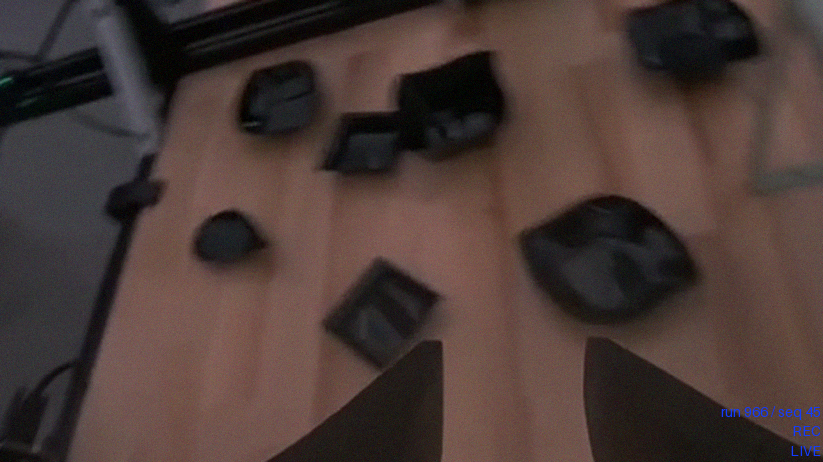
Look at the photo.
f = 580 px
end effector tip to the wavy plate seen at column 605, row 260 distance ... 0.247 m
